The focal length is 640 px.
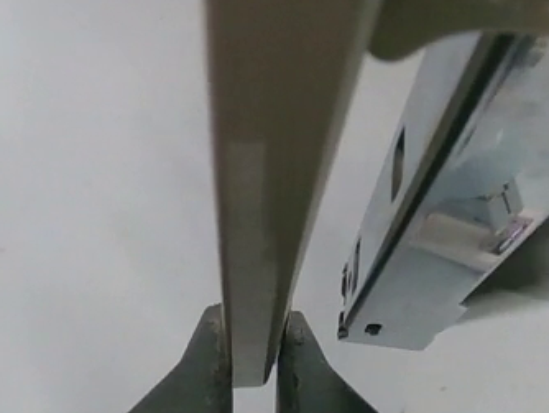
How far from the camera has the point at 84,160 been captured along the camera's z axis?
0.263 meters

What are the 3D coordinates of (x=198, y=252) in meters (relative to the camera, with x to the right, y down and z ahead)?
(-0.028, 0.017, 0.234)

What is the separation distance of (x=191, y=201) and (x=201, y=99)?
37 millimetres

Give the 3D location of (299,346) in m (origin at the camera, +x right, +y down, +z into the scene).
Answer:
(0.004, 0.024, 0.112)

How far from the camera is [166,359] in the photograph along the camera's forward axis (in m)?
0.246

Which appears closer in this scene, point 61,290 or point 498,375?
point 498,375

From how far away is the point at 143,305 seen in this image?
0.250 meters

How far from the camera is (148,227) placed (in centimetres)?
24.6

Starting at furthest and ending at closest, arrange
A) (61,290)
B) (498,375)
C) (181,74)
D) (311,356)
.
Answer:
1. (61,290)
2. (181,74)
3. (498,375)
4. (311,356)

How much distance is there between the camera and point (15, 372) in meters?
0.297

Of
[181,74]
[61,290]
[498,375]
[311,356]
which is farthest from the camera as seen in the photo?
[61,290]

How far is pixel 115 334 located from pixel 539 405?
0.531 feet

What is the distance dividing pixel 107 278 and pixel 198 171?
6.5 cm

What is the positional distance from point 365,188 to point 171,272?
8.6 centimetres

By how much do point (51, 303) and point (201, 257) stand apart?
89 mm

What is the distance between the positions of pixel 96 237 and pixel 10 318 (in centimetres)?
7.3

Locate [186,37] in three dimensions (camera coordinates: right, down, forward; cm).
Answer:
(-3.2, -6.1, 23.1)

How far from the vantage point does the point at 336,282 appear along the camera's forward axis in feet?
0.670

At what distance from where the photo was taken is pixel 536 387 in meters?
0.174

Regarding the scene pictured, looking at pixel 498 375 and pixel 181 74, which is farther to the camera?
pixel 181 74

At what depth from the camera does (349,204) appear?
0.200m

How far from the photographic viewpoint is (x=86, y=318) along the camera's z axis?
26.9cm

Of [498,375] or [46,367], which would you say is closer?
[498,375]
